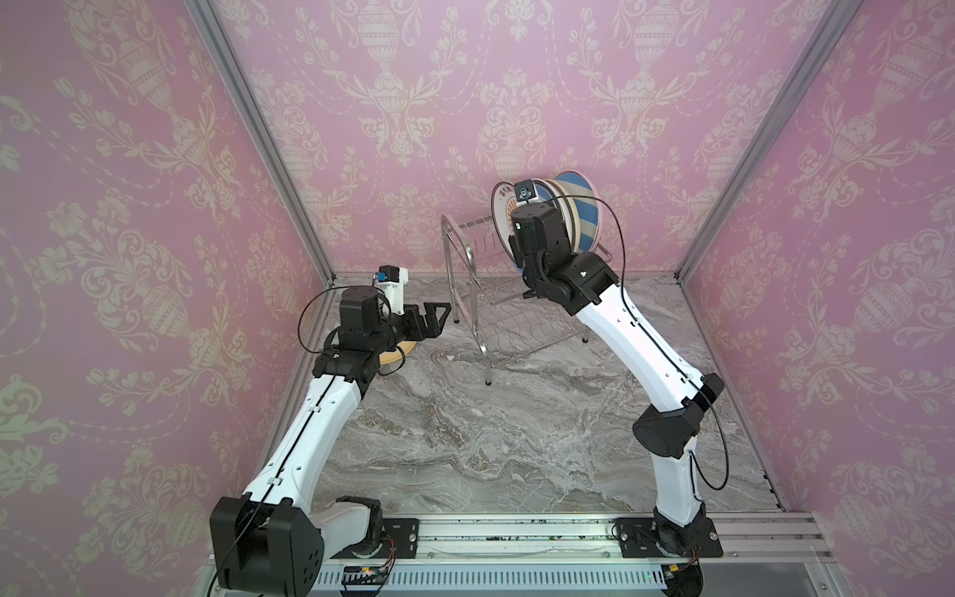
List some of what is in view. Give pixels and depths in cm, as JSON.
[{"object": "aluminium rail frame", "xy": [549, 555], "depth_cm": 74.2}, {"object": "small electronics board", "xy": [360, 575], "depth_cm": 74.6}]
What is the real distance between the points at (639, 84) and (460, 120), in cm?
41.0
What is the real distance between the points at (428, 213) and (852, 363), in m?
1.025
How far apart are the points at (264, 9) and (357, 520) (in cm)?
97.3
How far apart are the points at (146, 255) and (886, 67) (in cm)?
130.1
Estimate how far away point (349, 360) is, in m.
0.557
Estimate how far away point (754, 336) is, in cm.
94.8
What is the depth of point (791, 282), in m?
0.840
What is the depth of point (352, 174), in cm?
100.1
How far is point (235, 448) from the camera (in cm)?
82.1
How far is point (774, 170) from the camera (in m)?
0.889
